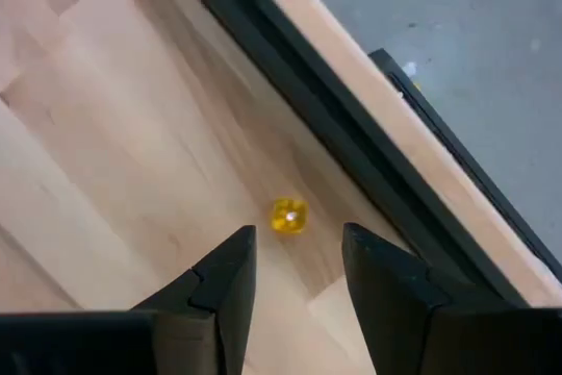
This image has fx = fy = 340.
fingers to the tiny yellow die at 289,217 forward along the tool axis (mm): 37
